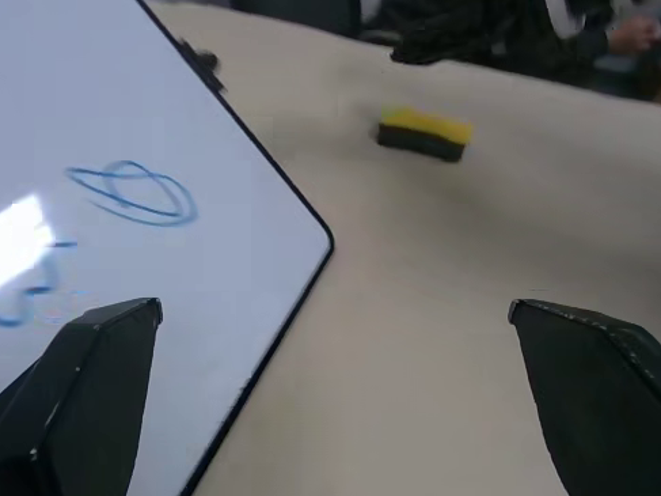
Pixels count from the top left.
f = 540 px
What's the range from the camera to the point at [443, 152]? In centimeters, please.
About 46.2 cm.
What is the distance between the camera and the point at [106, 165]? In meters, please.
0.234 m from the camera.
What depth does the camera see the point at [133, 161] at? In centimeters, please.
Maybe 24.7 cm.
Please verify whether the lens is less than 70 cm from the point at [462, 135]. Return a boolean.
True
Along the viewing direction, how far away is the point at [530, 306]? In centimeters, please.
Estimated at 10.2 cm.
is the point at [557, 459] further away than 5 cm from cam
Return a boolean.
True
